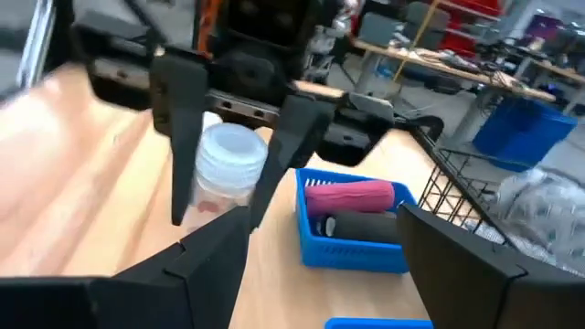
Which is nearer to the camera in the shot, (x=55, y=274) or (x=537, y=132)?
(x=55, y=274)

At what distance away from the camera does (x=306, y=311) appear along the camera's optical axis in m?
0.278

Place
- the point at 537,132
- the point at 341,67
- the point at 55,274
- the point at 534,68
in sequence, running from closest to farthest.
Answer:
the point at 55,274, the point at 537,132, the point at 341,67, the point at 534,68

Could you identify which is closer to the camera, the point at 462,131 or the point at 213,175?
the point at 213,175

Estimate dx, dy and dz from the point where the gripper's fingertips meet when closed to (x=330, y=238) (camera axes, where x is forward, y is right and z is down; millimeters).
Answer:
(186, 24, 53)

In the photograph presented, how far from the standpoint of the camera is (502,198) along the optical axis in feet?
1.233

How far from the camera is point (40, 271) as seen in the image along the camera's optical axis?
24.4 cm

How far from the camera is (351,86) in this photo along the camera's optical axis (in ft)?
10.258

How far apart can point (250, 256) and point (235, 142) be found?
198 mm

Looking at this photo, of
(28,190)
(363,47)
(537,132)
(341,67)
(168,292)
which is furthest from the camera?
(341,67)

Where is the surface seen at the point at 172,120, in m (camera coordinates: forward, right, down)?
(0.148, -0.062, -0.023)

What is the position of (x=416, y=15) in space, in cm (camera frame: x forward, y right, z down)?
(281.3, 115.6, -144.6)

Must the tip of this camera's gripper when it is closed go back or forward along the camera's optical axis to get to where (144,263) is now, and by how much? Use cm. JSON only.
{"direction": "back", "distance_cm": 4.6}

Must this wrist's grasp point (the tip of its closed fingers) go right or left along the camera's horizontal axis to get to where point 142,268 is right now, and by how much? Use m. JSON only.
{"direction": "left", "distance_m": 0.043}

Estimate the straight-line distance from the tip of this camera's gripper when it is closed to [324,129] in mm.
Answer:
72

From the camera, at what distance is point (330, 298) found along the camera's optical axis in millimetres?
295

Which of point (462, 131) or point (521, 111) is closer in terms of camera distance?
point (521, 111)

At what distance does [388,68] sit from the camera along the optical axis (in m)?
3.090

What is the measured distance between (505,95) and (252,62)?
3.203 meters

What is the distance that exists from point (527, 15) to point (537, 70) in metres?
0.728

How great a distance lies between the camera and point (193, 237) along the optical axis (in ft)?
0.255

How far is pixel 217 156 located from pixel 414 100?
3.640 metres

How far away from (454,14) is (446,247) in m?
3.787

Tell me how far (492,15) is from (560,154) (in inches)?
70.87

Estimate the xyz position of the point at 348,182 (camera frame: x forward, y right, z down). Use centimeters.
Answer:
(37.5, 6.7, 2.0)

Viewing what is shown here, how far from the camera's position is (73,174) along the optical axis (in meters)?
0.337

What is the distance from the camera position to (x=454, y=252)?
7.3 cm
